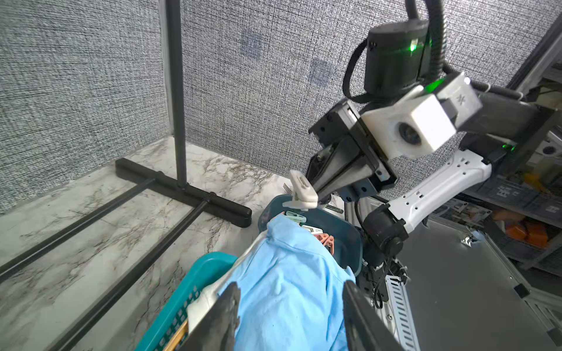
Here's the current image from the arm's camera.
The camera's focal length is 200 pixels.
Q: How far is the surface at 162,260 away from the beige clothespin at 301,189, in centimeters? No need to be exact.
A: ~37 cm
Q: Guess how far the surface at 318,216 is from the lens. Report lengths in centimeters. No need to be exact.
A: That's 53 cm.
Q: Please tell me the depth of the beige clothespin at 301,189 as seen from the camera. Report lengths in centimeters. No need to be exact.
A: That's 15 cm.
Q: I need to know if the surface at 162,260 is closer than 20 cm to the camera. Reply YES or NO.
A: NO
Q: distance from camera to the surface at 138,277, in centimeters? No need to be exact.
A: Its depth is about 34 cm.
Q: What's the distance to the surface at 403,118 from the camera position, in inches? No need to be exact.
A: Looks like 5 in.
